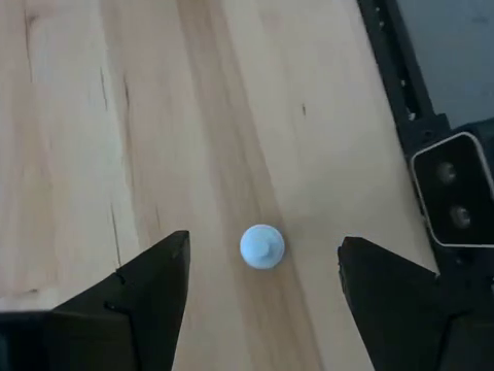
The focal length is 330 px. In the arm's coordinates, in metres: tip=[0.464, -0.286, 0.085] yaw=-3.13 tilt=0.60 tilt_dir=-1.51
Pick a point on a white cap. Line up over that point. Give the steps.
White cap: pixel (263, 247)
Where the gripper would land: (265, 251)
Gap right in the picture ≈ -0.001 m
Gap up in the picture ≈ 0.002 m
Picture right, in the arm's axes = (cos(yaw), sin(yaw)) = (cos(-3.13), sin(-3.13)) = (-1.000, -0.012)
Picture up, in the arm's axes = (-sin(yaw), cos(yaw)) = (0.012, -1.000)
Move = gap right · picture right + gap up · picture up = -0.001 · (-1.000, -0.012) + 0.002 · (0.012, -1.000) = (0.001, -0.002) m
New position = tip + move = (0.464, -0.286) + (0.001, -0.002) = (0.465, -0.288) m
Distance to move = √(0.001² + (-0.002)²) = 0.002 m
Lined up before the move (within 0.02 m)? 0.002 < 0.02, so yes
